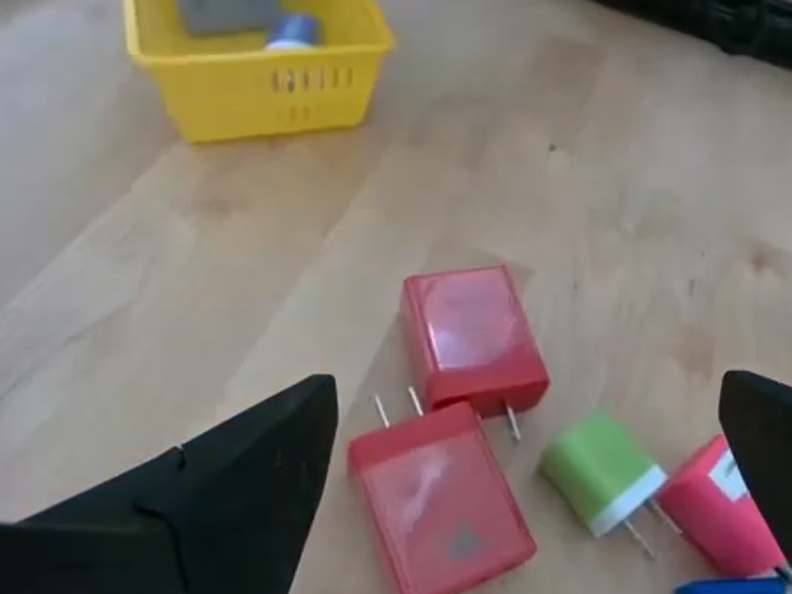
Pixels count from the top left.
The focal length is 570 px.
(1) Tell me the name of whichever is farther from the gripper's fingertips, the yellow bin at (241, 90) or the red block at (478, 366).
Solution: the yellow bin
(2) Select the object closer to the gripper's fingertips: the green charger at (603, 471) or the pink charger at (705, 498).
Solution: the green charger
